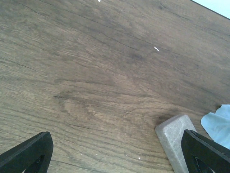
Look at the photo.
Aligning the claw with the case at (x=174, y=138) in the gripper's frame takes 4.0 in right and 4.5 in down.
Measured at the fingertips, my distance to the cloth at (x=218, y=124) is 13.4 in.
Looking down the gripper's axis, the fingertips are behind the case at (x=174, y=138) by 4.6 in.
